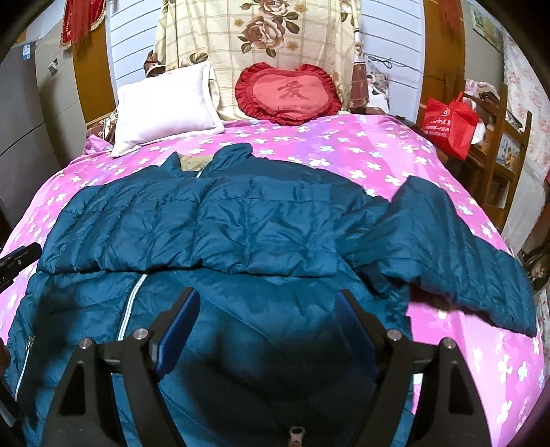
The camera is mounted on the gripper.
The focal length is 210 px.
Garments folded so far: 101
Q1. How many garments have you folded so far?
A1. I have folded 101 garments so far.

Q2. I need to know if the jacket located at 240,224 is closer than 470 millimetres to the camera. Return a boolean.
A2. true

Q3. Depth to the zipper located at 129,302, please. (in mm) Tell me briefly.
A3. I'd say 181 millimetres.

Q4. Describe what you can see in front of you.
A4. A dark teal jacket lies partly folded on a bed with a pink flowered cover, with a white pillow and a red cushion behind it and black gripper fingers in the foreground.

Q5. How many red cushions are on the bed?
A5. Just one

